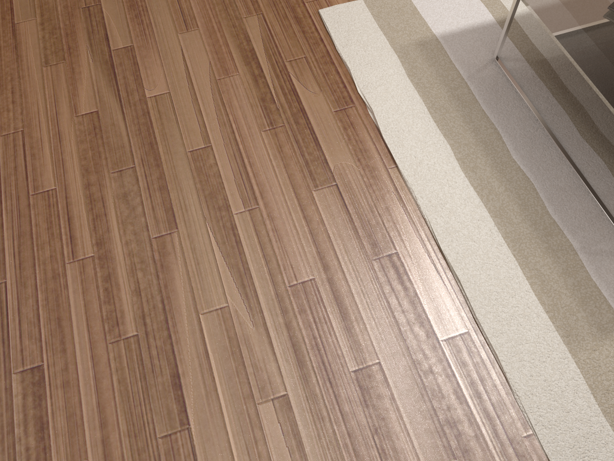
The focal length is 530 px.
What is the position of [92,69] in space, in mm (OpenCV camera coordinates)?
(-795, -597, 1972)

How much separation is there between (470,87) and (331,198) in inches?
26.2

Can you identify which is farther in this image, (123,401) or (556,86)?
(556,86)

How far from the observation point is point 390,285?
4.97 ft

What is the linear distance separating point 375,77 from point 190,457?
135 centimetres

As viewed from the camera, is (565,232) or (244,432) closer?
(244,432)

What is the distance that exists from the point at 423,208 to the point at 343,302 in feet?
1.29

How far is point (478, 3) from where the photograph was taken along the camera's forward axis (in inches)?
81.6

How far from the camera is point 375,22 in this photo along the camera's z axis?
2.04 m

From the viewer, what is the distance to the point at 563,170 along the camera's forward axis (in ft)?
5.52

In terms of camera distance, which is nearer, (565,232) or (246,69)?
(565,232)

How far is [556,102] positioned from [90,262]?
160cm

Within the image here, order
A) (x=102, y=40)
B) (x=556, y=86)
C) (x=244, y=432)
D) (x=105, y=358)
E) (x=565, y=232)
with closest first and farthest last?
1. (x=244, y=432)
2. (x=105, y=358)
3. (x=565, y=232)
4. (x=556, y=86)
5. (x=102, y=40)

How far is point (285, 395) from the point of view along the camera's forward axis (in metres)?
1.37

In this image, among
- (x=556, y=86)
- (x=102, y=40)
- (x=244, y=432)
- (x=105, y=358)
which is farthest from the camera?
(x=102, y=40)

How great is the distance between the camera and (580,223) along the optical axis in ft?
5.21

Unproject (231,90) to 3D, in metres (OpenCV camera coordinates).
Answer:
(-0.27, -0.50, 1.90)

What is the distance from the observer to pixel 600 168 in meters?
1.67

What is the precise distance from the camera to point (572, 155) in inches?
67.2

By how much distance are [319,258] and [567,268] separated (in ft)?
2.32

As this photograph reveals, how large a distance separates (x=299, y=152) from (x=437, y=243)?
1.77ft

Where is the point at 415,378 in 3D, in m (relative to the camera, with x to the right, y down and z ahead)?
(0.28, 0.39, 1.39)

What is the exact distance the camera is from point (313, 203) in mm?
1658
